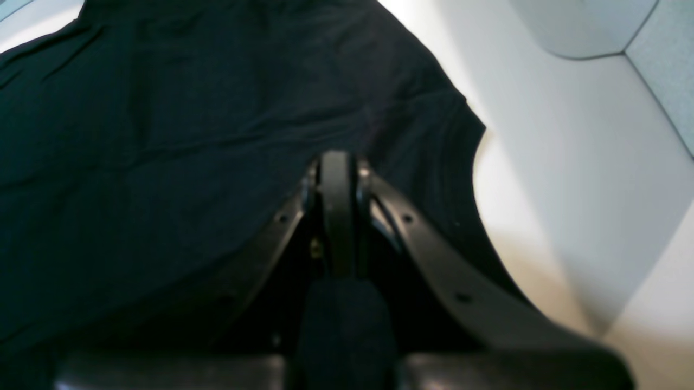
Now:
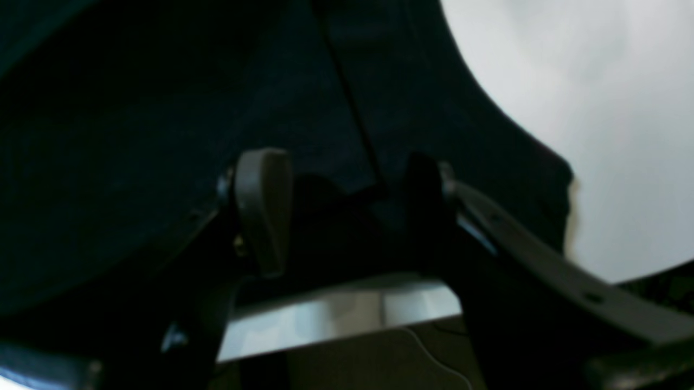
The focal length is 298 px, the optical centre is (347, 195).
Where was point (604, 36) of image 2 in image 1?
out of view
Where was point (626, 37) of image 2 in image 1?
out of view
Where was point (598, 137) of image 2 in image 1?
out of view
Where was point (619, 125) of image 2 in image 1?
out of view
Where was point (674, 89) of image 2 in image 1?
out of view
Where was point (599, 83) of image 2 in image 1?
out of view
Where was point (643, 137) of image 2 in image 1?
out of view
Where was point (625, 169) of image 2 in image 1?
out of view
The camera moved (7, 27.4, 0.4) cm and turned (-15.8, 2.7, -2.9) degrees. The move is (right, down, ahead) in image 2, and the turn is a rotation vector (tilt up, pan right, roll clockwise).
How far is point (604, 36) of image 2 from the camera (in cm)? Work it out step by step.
Match in image 1: out of view, so can't triangulate
Depth ≈ 14.7 cm
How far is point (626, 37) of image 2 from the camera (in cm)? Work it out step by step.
Match in image 1: out of view, so can't triangulate
Depth ≈ 14.7 cm
